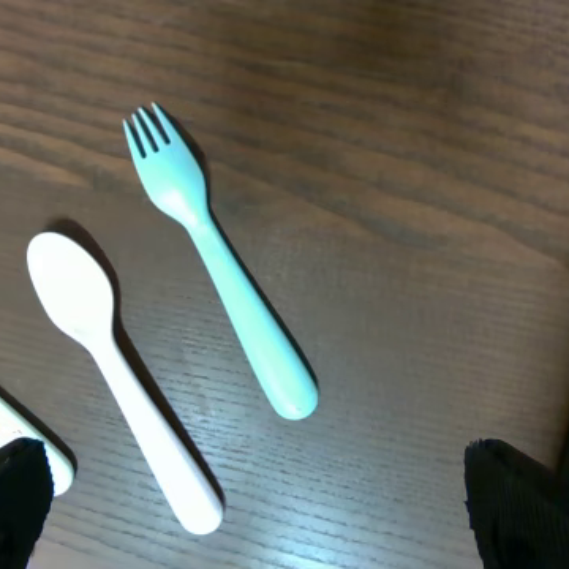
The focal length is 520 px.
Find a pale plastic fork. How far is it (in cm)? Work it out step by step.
Position in the image: (169, 171)
Edges: (137, 112), (300, 417)
Size in the image = √((300 - 137)² + (417 - 112)²) = 346 px
True size ≈ 15.9 cm
Depth = focal length × true size / size in the image = 520 × 15.9 / 346 = 23.9 cm
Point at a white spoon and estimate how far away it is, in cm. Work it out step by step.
Position in the image: (67, 274)
Edges: (43, 232), (207, 533)
Size in the image = √((207 - 43)² + (533 - 232)²) = 343 px
True size ≈ 16.1 cm
Depth = focal length × true size / size in the image = 520 × 16.1 / 343 = 24.4 cm
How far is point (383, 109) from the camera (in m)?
0.23
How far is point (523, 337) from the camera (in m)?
0.24
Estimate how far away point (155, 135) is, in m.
0.23
